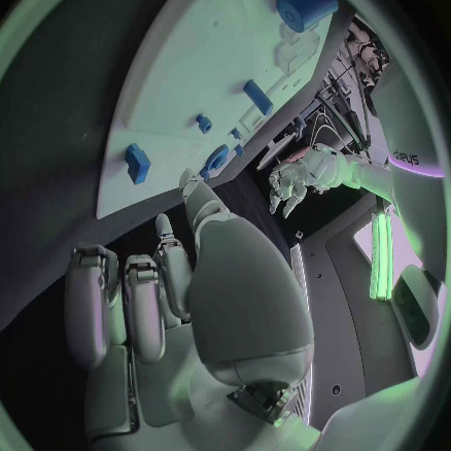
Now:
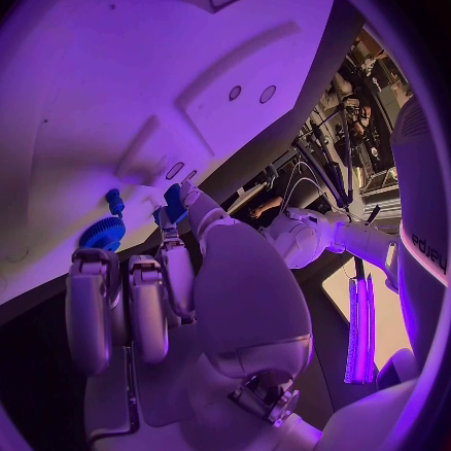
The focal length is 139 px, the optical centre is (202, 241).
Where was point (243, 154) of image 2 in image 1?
[278, 113]
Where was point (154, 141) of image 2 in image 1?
[251, 113]
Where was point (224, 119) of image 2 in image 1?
[273, 101]
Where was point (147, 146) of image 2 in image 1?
[249, 114]
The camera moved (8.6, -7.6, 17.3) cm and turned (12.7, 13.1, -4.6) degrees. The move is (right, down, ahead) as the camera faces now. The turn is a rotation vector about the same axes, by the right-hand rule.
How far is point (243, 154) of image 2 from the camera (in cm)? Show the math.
Same point in image 1: (278, 113)
Lens distortion: too large to triangulate
Depth: about 24.8 cm
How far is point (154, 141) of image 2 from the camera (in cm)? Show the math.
Same point in image 1: (251, 113)
Lens distortion: too large to triangulate
Depth: about 8.7 cm
